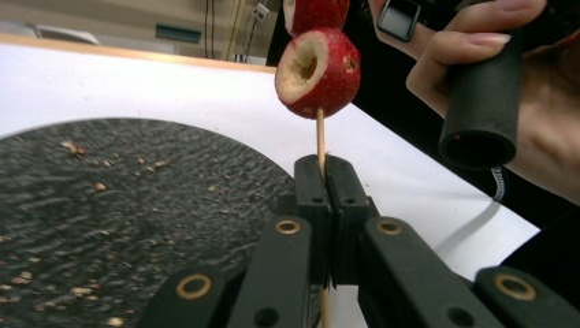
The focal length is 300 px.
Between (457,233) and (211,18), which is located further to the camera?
(211,18)

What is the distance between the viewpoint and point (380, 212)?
0.931ft

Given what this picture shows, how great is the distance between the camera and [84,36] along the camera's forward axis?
4.151 ft

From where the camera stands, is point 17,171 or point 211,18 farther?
point 211,18

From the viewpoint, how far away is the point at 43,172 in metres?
0.173

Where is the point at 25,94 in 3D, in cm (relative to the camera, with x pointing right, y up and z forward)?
(-22.7, 6.0, 25.3)

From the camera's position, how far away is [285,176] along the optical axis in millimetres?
240

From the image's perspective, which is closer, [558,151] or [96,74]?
[558,151]

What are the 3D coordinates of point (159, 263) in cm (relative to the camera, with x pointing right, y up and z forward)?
(-7.0, -5.3, 15.8)

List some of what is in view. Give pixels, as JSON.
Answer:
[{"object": "skewer", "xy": [319, 140]}]

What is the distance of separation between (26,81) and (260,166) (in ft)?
0.758

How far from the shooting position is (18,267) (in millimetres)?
131

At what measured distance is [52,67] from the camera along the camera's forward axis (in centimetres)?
30.3

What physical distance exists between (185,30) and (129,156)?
1.392 meters

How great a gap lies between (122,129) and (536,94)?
0.252 meters

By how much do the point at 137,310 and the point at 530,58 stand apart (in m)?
0.209

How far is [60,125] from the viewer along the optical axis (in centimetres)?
20.1

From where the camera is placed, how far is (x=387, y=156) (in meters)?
0.401
